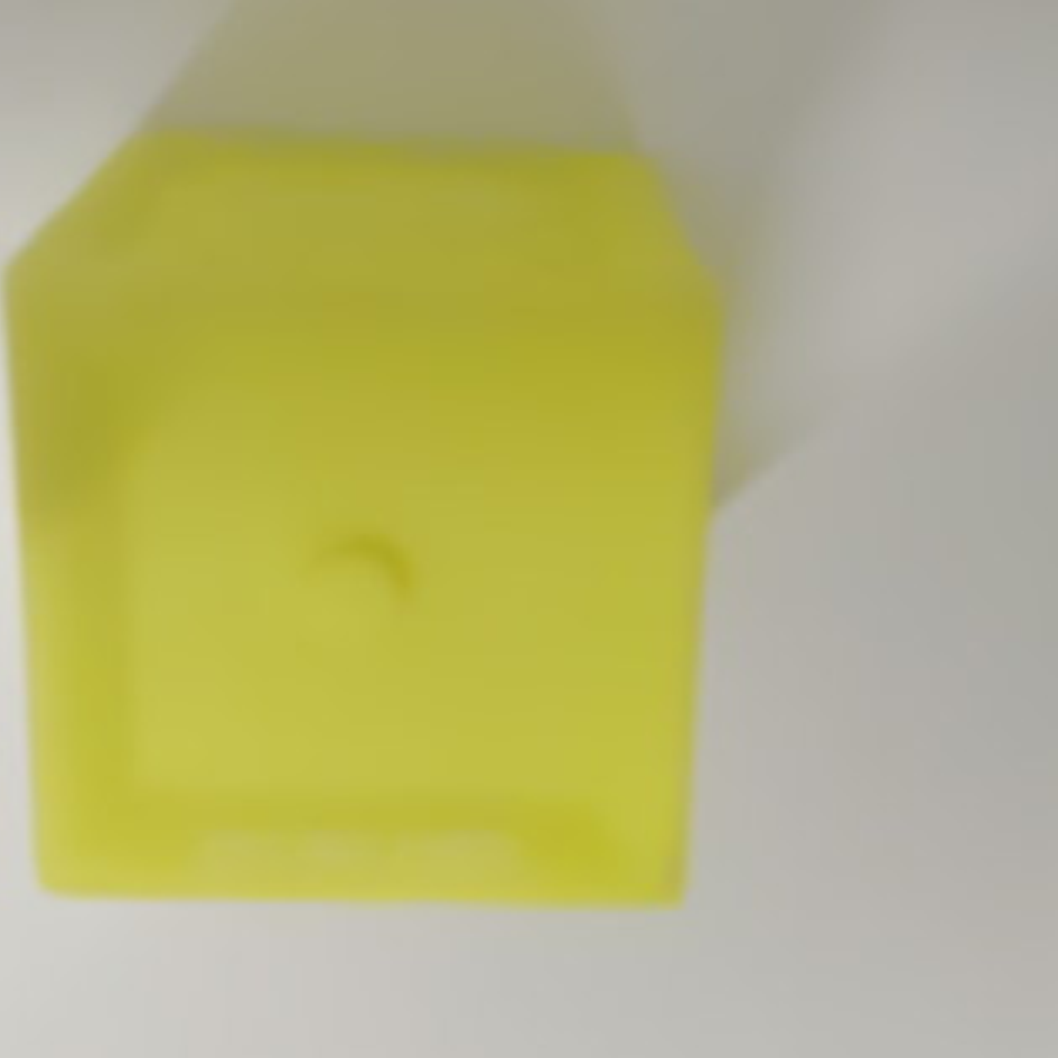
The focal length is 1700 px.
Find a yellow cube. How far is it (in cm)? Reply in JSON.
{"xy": [367, 404], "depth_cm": 13.1}
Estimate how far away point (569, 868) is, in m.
0.14
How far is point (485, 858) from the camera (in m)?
0.14
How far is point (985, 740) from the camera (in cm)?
19.8
